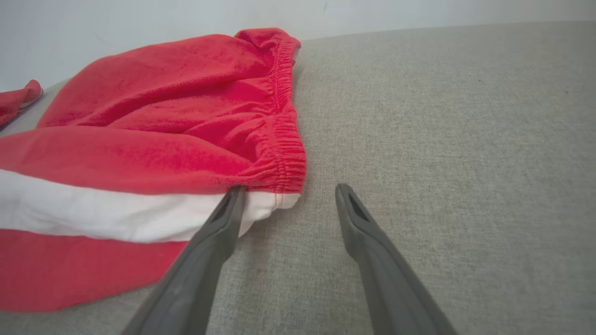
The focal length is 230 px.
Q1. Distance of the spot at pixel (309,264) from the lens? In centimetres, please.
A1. 11.1 centimeters

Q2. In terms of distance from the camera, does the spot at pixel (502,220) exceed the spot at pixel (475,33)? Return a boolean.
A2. false

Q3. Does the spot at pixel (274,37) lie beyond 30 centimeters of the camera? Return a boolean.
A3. false

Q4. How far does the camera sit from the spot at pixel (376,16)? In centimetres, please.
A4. 41.2 centimeters

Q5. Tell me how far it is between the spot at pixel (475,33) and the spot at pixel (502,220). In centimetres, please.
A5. 23.2 centimeters

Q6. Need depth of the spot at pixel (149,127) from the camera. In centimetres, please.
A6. 14.0 centimeters

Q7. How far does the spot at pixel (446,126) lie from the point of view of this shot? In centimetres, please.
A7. 14.9 centimeters

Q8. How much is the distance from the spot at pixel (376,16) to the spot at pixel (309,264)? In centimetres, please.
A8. 46.3 centimeters

